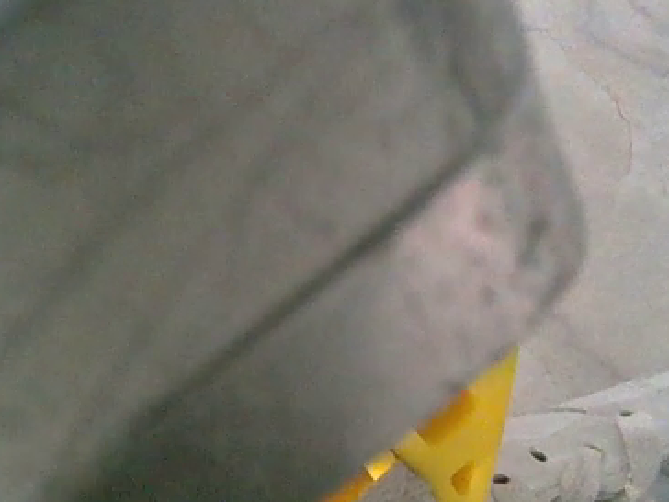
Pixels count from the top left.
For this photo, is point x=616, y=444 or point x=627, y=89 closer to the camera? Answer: point x=616, y=444
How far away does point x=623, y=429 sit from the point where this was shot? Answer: 6.5 inches
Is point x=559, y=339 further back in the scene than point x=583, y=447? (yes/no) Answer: yes
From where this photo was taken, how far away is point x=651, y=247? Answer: 11.1 inches
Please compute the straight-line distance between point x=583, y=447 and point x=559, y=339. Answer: 4.3 inches
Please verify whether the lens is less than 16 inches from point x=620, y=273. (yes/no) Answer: yes
